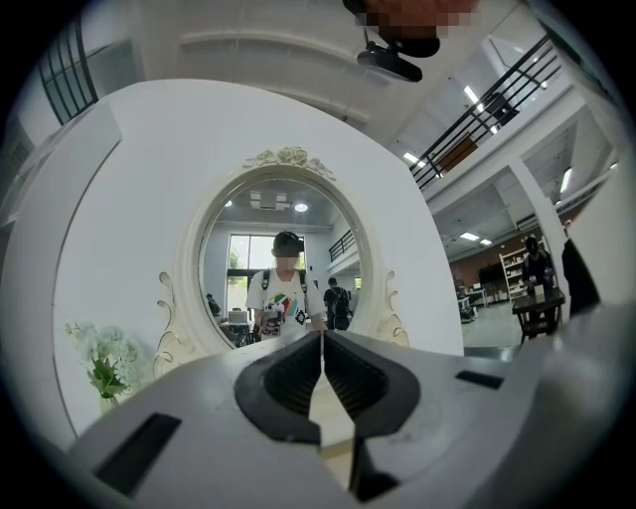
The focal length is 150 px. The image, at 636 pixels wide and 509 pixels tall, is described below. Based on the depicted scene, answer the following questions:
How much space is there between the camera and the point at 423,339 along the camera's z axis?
42.9 cm

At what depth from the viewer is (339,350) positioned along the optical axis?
0.270 feet

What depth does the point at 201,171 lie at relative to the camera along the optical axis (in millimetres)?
355

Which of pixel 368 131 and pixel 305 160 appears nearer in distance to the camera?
pixel 305 160

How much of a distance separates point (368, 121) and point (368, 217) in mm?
5128

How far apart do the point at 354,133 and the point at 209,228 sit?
1.044m

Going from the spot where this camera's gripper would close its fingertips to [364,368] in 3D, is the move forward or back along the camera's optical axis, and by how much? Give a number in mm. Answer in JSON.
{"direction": "back", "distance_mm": 51}

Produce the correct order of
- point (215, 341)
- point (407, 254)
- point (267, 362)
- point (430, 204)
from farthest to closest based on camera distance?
point (430, 204) > point (407, 254) > point (215, 341) > point (267, 362)

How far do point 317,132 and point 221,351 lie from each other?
3.108 feet

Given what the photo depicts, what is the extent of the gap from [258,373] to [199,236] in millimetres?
372

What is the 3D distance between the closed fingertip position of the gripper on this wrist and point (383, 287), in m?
0.343

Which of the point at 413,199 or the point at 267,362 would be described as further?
the point at 413,199

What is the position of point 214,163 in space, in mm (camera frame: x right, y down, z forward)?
(-340, -298, 379)

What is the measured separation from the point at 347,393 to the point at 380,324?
0.346m

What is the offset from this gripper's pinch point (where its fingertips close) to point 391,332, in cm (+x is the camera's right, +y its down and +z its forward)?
(19.6, 16.6, 26.7)

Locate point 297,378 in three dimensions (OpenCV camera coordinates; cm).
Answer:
(-1.2, 6.9, 7.0)

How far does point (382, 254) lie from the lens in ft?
1.453

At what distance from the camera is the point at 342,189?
0.476m

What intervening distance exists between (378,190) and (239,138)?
2.040ft

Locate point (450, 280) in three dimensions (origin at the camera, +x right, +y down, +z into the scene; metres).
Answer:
(0.731, 0.140, 0.673)

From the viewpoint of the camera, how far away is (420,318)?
18.04 inches

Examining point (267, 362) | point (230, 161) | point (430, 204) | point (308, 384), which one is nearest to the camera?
point (267, 362)

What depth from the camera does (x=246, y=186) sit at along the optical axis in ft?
1.369

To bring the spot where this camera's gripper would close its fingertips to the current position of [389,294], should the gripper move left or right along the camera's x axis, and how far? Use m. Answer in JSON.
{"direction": "right", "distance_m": 0.195}

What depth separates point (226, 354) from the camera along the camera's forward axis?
0.207 ft

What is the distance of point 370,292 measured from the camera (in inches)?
15.59

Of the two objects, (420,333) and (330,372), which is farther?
(420,333)
